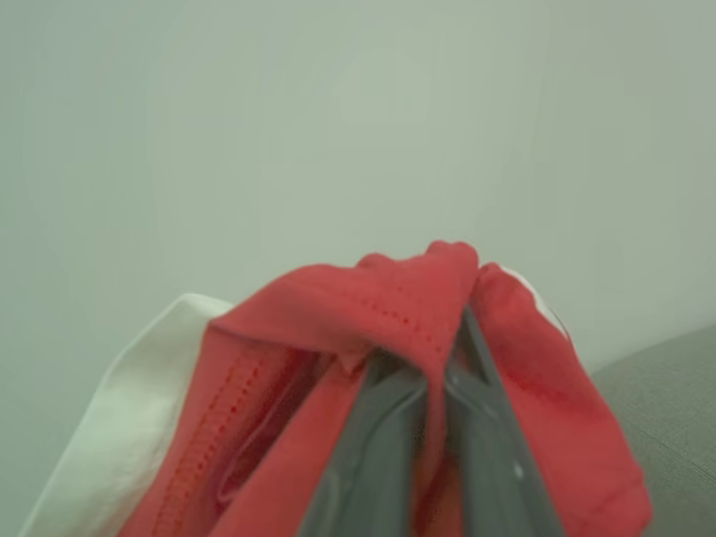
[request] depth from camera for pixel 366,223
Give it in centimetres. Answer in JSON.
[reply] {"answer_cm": 59.1}
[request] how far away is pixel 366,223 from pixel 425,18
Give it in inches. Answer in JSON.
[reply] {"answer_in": 9.1}
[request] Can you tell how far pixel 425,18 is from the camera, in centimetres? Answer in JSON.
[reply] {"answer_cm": 54.5}
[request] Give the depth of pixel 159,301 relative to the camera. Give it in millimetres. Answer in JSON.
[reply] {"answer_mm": 555}
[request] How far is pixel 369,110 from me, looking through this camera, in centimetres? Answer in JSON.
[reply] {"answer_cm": 55.7}
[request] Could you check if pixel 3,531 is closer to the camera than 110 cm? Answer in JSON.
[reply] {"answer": true}
